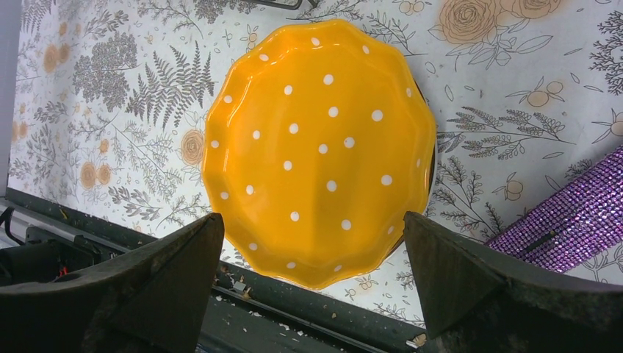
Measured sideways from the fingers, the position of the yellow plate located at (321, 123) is 0.6 centimeters to the right.
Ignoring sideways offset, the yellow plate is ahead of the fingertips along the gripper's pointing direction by 10.7 centimeters.
